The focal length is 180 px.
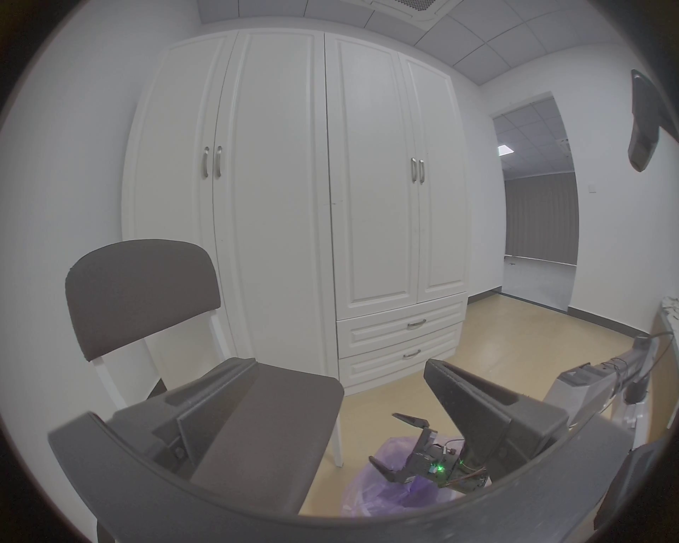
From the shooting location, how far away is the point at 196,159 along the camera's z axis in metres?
0.458

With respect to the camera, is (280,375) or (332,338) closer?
(280,375)

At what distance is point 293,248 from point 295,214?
0.117 m

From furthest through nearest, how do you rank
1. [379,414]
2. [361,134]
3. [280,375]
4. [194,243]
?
[379,414], [361,134], [194,243], [280,375]

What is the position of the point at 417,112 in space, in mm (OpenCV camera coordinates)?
(370, -753, 649)

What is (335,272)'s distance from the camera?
0.675m

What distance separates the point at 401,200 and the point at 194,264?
2.492 feet

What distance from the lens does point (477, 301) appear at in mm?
1841

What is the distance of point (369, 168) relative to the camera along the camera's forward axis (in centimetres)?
64.3

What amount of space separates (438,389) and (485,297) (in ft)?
8.446

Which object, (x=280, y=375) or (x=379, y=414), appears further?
(x=379, y=414)

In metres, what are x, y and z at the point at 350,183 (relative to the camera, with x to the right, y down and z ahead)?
(0.044, -0.325, 0.633)

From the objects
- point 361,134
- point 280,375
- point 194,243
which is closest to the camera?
point 280,375

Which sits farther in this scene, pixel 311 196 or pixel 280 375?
pixel 311 196

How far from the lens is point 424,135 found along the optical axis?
68.3 centimetres

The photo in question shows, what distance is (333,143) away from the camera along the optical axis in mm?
585

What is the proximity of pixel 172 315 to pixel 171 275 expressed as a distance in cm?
9.2

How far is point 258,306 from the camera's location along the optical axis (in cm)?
61.1

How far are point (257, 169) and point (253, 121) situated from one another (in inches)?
7.64

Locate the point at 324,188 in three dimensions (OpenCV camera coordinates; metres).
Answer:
(-0.052, -0.294, 0.609)

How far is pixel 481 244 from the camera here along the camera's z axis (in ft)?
5.429

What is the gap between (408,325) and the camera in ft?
2.690

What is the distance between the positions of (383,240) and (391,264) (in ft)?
0.344
